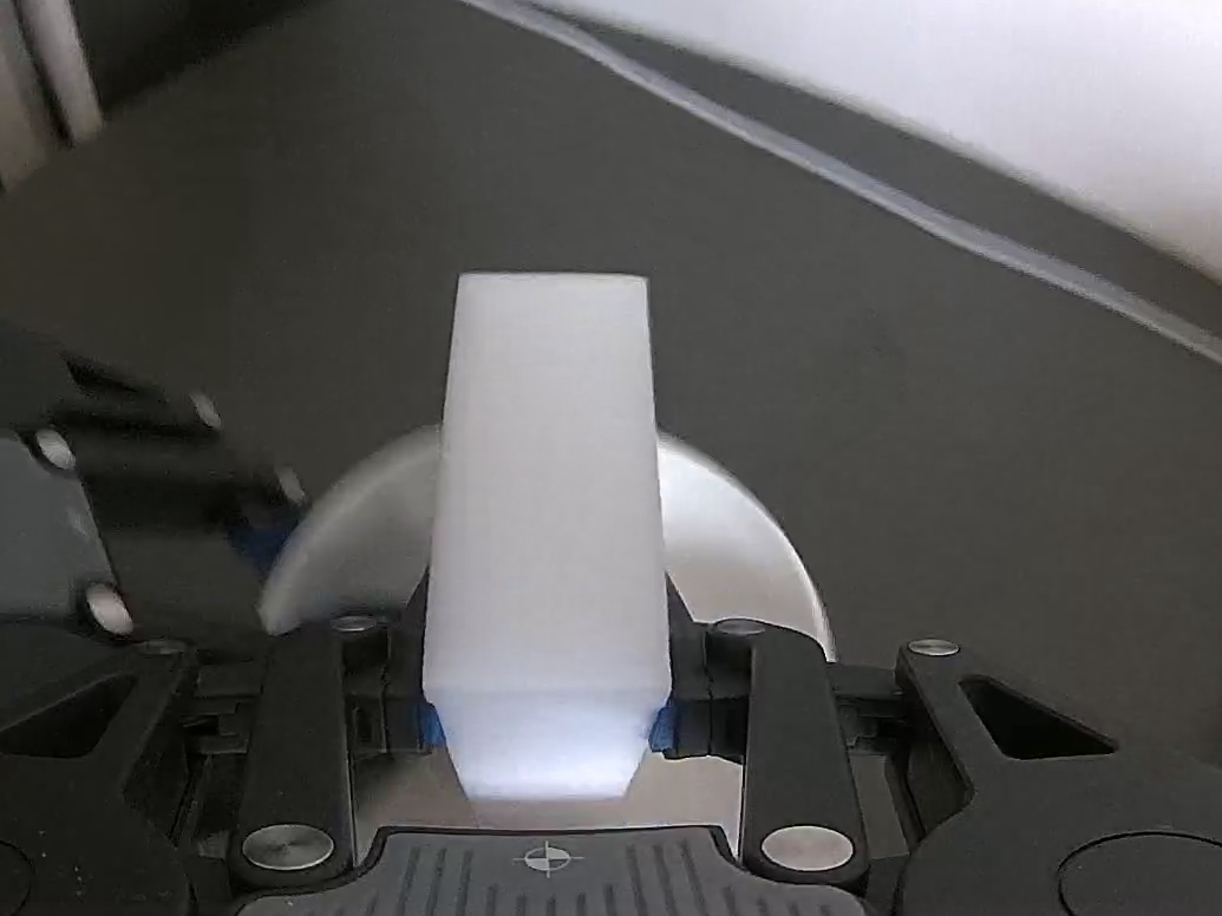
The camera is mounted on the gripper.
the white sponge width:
2.9 cm.
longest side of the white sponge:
7.8 cm.
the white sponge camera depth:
11.4 cm.
